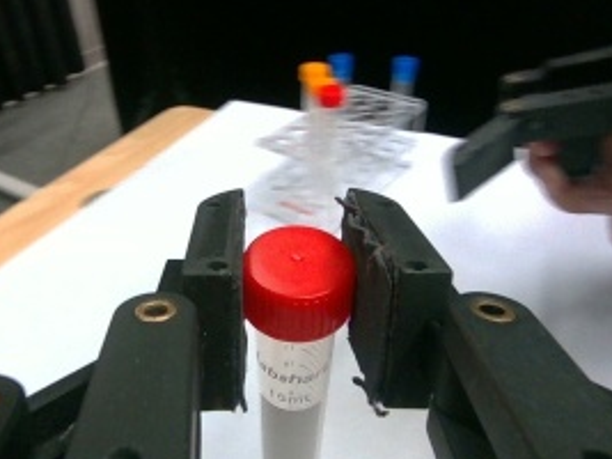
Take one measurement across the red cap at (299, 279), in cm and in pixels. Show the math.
Real size ≈ 2.2 cm
Edges: (299, 228), (299, 340)
Size in the image = 340 − 228 = 112 px
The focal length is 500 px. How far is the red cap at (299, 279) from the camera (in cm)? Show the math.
Distance from the camera = focal length × real size / size in the image = 500 × 2.2 / 112 = 9.8 cm
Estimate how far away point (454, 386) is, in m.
0.070
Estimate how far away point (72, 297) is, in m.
0.382
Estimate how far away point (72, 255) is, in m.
0.424
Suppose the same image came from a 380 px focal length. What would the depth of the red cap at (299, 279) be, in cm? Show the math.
Distance from the camera = focal length × real size / size in the image = 380 × 2.2 / 112 = 7.5 cm
